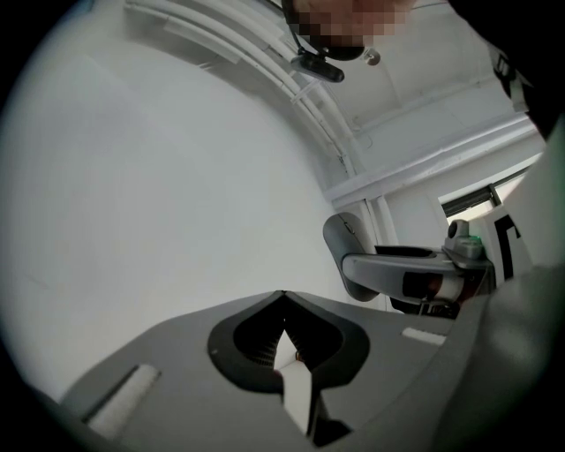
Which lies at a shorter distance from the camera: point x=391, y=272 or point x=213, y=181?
point x=391, y=272
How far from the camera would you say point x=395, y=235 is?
1098 millimeters
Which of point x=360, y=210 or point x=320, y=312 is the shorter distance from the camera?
point x=320, y=312
